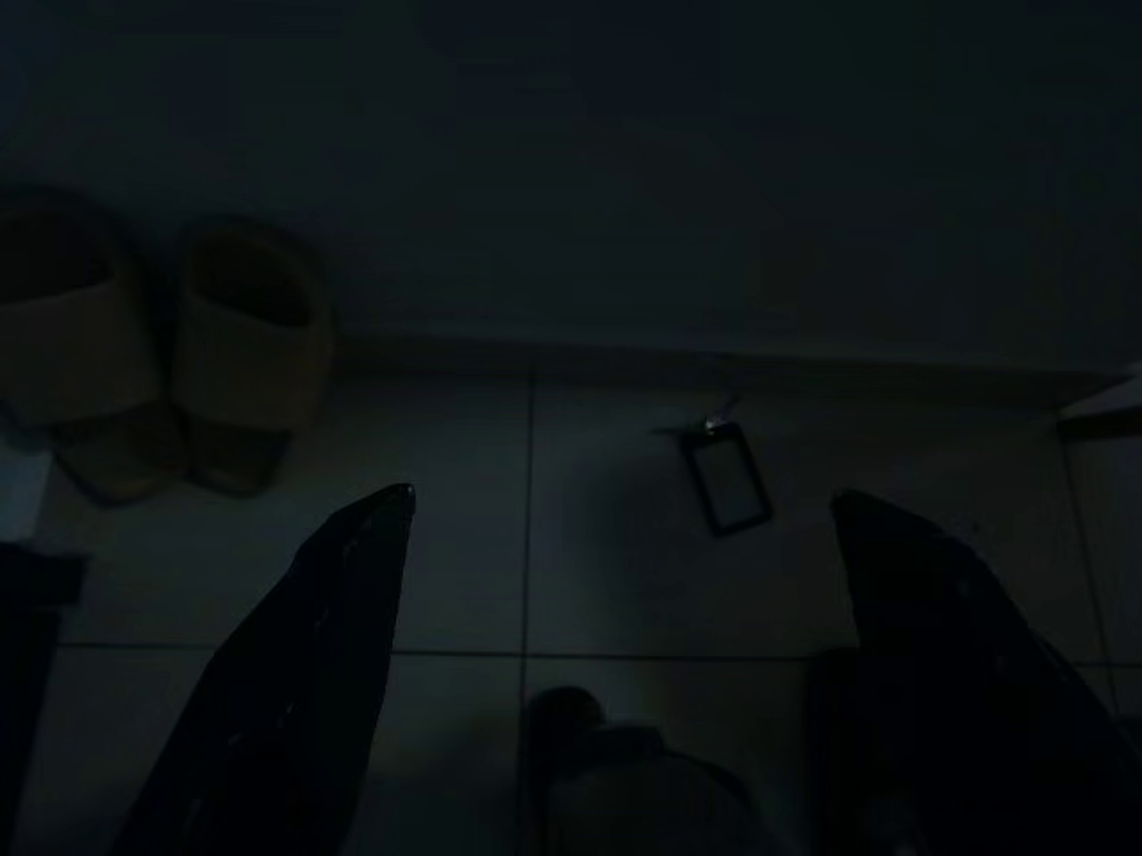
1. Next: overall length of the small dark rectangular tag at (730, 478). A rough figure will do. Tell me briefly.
110 mm, roughly.
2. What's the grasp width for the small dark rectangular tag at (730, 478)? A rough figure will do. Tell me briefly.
I'd say 66 mm.
